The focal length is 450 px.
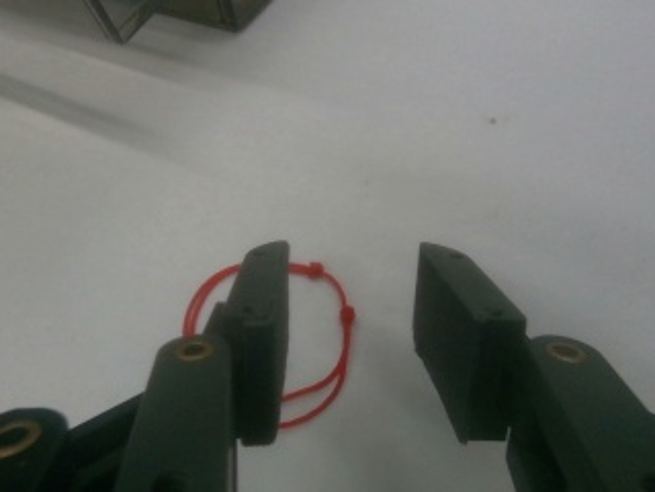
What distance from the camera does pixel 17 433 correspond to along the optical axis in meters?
0.05

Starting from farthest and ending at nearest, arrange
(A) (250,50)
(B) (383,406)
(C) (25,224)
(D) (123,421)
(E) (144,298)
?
(A) (250,50), (C) (25,224), (E) (144,298), (B) (383,406), (D) (123,421)

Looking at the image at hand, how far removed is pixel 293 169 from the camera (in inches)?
6.71

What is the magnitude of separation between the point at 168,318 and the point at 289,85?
113 mm

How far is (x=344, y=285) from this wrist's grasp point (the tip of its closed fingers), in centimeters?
3.3

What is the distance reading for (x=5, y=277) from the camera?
15.9cm

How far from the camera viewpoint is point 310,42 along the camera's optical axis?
0.21 m

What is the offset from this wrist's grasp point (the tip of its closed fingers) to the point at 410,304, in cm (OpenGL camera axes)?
(2.1, -1.2, -2.7)

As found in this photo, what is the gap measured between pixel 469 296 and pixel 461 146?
0.341ft

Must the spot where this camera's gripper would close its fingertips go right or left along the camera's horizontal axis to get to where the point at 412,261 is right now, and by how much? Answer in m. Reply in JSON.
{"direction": "right", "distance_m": 0.023}

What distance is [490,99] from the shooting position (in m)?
0.18

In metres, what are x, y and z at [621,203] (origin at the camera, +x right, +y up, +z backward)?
(0.098, 0.014, -0.151)

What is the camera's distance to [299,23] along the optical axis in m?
0.22

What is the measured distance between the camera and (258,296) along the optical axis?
0.257 feet

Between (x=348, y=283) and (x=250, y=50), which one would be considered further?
(x=250, y=50)

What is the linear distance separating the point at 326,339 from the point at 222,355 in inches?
2.88

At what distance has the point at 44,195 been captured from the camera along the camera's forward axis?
17.6 cm

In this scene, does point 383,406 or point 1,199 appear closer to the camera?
point 383,406

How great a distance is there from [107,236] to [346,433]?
0.363ft

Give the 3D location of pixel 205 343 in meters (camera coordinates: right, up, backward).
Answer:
(-0.019, -0.015, -0.069)

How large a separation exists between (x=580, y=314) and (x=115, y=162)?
0.584 ft

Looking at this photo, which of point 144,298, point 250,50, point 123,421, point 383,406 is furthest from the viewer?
point 250,50

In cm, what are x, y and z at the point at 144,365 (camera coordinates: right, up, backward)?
(-5.7, -3.8, -13.7)

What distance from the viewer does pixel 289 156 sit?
174 mm

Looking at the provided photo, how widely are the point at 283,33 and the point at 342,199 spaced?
0.10 metres

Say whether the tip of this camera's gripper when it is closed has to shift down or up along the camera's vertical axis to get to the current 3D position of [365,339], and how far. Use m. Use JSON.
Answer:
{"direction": "down", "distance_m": 0.022}
